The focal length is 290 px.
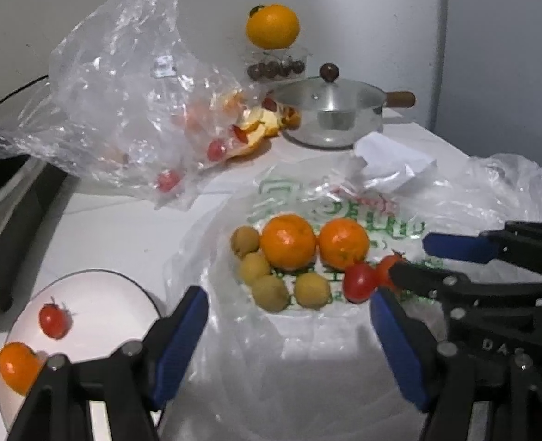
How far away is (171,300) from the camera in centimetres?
18.9

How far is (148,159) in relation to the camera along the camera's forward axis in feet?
1.007

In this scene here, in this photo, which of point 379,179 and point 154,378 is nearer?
point 154,378

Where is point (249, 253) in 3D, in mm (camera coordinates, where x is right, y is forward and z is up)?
(-17, 222, -26)

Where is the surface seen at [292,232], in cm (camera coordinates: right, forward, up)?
(1.6, 21.1, -0.9)

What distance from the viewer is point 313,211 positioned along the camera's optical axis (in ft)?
0.821

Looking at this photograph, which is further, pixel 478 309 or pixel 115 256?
pixel 115 256

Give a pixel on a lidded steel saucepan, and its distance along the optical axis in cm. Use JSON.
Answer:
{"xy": [335, 111], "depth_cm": 33.4}

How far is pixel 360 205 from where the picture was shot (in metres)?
0.273

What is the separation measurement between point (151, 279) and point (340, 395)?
0.184m

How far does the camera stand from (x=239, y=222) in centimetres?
23.5

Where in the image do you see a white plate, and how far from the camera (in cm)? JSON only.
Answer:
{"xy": [104, 305], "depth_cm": 20.0}

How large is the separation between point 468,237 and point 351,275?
0.088 meters

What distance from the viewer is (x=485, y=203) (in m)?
0.218

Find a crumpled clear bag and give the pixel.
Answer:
(118,106)

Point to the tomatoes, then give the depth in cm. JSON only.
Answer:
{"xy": [361, 282], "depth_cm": 19.0}

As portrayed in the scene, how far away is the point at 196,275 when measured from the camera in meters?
0.167

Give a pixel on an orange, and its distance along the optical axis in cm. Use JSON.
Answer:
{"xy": [273, 25], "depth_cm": 40.8}

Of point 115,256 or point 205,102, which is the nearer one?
point 115,256

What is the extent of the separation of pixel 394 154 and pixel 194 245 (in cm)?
18.8

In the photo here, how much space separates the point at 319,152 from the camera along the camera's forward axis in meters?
0.377

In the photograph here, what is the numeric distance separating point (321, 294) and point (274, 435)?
0.102 metres
